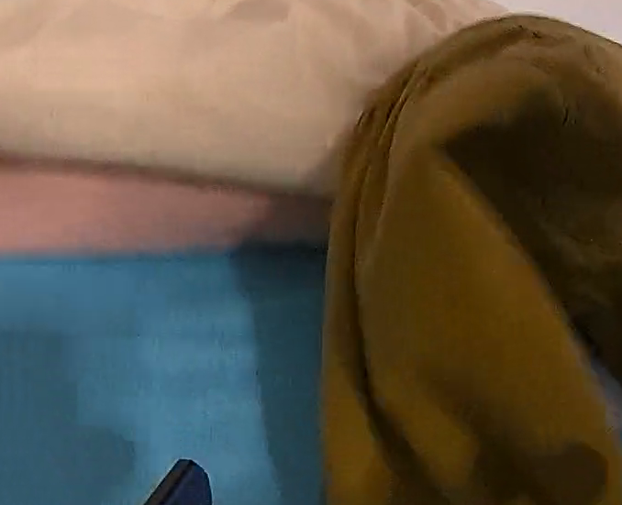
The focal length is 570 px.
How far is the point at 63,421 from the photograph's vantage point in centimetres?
17.5

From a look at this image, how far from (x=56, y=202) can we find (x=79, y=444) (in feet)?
0.369

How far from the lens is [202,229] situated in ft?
0.792

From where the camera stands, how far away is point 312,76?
235mm

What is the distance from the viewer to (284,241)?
9.72 inches

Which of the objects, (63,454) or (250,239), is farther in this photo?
(250,239)

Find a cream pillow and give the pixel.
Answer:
[121, 91]

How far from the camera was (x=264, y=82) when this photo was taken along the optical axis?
0.762 ft

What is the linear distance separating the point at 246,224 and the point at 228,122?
0.044 metres

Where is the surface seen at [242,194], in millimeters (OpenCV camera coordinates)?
(-29, -24, 237)

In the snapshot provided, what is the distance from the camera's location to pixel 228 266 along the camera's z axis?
0.243 metres

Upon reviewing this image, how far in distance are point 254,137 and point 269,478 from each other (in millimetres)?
130

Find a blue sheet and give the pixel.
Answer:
(66, 411)

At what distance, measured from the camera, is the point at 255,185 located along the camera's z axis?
0.231 meters

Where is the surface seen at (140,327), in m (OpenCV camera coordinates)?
(-0.067, 0.028, 0.212)

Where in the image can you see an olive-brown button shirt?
(506,374)

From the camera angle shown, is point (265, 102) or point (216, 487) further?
point (265, 102)

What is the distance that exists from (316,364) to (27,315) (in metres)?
0.120

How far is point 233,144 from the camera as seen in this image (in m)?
0.224
